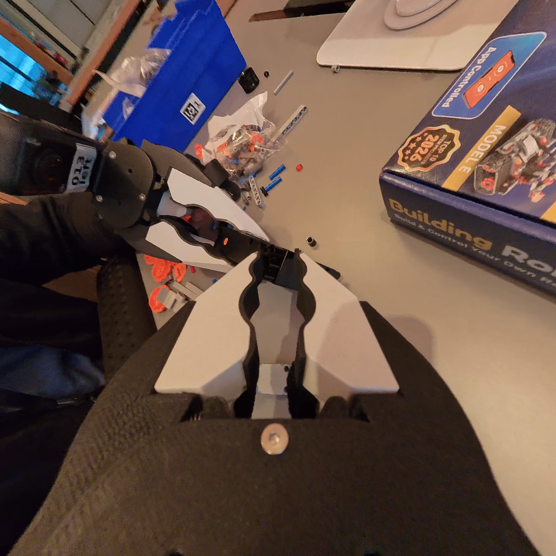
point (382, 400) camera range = 6 cm
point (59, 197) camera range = 37 cm
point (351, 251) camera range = 21 cm
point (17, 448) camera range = 23 cm
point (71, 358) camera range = 33 cm
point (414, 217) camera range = 16 cm
